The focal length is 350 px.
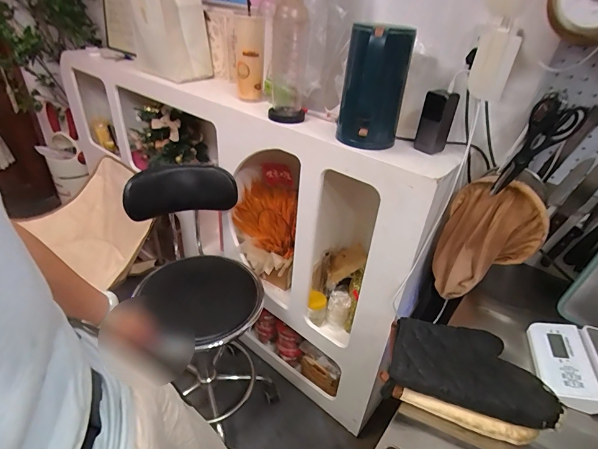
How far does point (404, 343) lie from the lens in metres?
0.55

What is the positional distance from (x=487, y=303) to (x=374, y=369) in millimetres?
364

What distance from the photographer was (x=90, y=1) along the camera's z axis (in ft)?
6.04

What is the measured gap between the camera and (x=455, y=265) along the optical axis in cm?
77.4

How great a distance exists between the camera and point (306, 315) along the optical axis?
1.17 meters

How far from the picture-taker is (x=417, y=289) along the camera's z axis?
100.0 centimetres

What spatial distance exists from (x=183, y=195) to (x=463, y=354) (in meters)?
0.91

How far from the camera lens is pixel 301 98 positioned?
0.96 meters

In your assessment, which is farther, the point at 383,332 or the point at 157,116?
the point at 157,116

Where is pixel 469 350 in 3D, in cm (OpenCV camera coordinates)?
(26.7, 19.7, 55.5)

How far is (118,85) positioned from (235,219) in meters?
0.76

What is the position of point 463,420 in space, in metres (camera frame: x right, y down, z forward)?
(0.234, 0.279, 0.504)

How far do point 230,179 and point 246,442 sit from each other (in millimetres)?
934

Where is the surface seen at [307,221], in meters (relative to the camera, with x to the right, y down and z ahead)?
(0.024, -0.008, 1.009)

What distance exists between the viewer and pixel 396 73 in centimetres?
77.3

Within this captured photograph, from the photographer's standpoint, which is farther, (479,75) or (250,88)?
(250,88)

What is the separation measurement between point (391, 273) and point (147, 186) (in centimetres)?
75.3

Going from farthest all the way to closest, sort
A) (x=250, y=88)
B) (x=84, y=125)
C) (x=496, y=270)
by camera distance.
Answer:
(x=84, y=125)
(x=250, y=88)
(x=496, y=270)

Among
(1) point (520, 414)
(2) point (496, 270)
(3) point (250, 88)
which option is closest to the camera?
(1) point (520, 414)

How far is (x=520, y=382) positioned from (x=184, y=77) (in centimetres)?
123.1

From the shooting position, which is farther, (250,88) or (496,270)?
(250,88)

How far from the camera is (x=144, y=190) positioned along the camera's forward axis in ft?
3.52

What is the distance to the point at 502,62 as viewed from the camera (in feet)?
2.29
